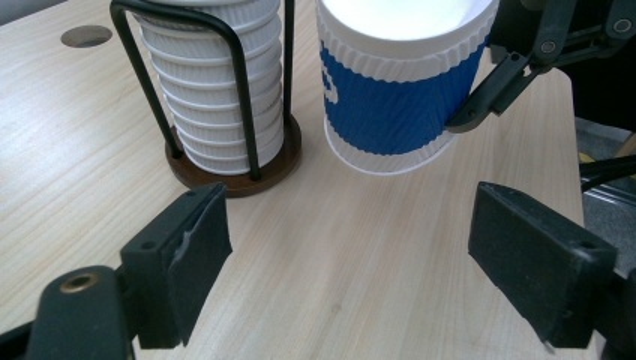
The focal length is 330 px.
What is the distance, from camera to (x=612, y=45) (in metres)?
0.123

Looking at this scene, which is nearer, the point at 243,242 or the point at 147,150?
the point at 243,242

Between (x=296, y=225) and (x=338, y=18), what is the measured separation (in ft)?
0.500

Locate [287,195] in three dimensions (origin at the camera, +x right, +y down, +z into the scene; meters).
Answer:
(-0.024, 0.012, 0.245)

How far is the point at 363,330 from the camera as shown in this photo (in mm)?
189

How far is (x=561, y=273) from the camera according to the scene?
6.0cm

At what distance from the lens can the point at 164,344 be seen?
7.0cm

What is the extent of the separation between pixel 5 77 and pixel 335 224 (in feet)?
1.099

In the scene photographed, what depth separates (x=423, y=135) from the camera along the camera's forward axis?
0.141m

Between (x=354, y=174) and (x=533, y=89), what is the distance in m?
0.260

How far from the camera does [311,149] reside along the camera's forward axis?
0.279 m

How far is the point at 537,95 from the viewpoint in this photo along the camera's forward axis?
0.363 m

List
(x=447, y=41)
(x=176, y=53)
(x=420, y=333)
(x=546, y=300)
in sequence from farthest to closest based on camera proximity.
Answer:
1. (x=420, y=333)
2. (x=176, y=53)
3. (x=447, y=41)
4. (x=546, y=300)

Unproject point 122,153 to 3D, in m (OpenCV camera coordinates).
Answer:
(-0.156, -0.021, 0.257)

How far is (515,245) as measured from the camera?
7.2 centimetres

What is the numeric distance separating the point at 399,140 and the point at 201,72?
0.361 feet

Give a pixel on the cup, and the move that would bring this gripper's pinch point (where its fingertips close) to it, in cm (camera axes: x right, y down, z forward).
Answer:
(389, 96), offset (1.6, -3.8, 0.6)

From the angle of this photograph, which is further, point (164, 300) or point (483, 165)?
point (483, 165)
